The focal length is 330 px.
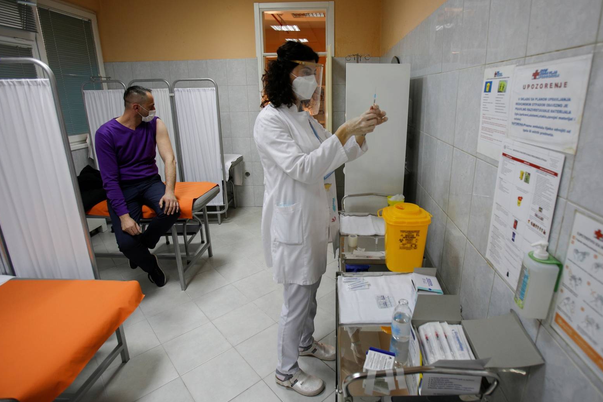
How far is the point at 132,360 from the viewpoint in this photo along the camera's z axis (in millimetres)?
1901

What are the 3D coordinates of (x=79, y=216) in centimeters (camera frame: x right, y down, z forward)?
(-118, 8, 174)

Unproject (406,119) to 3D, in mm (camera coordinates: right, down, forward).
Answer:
(658, -511, 2057)

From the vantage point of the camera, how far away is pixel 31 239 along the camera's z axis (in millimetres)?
1787

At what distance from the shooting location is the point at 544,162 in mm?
799

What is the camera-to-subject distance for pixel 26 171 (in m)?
1.67

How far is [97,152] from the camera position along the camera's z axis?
235 cm

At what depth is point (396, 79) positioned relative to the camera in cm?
203

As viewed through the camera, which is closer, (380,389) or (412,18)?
(380,389)

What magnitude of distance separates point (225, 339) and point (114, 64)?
12.5 feet

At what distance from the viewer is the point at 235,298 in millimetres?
2461

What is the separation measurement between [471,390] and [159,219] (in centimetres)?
215

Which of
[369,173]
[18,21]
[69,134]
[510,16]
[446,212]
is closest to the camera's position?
[510,16]

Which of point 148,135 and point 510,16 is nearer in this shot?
point 510,16

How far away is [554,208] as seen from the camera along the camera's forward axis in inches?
30.3

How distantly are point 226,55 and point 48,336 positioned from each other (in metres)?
3.55

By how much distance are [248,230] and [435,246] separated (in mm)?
2347

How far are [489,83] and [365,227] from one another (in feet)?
3.53

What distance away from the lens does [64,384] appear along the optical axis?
1.19 metres

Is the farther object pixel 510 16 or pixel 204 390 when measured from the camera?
pixel 204 390

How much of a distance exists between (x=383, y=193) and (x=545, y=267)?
58.1 inches

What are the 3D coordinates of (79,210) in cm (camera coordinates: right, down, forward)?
(-117, 5, 173)

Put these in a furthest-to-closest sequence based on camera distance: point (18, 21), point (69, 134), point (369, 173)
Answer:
point (69, 134) → point (18, 21) → point (369, 173)
